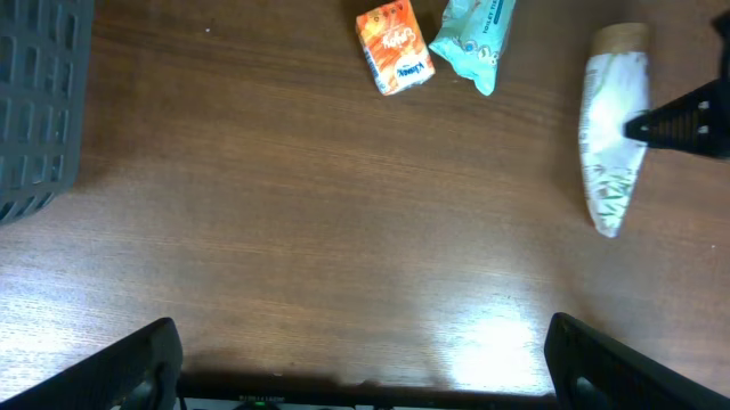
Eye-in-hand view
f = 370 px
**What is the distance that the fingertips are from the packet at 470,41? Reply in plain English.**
The packet at 470,41 is located 31.9 cm from the end effector's fingertips.

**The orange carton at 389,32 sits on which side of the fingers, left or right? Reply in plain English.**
To center on the orange carton at 389,32, the arm must translate right.

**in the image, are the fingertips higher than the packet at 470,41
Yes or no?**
No.

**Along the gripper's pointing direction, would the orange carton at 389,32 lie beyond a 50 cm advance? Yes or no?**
no

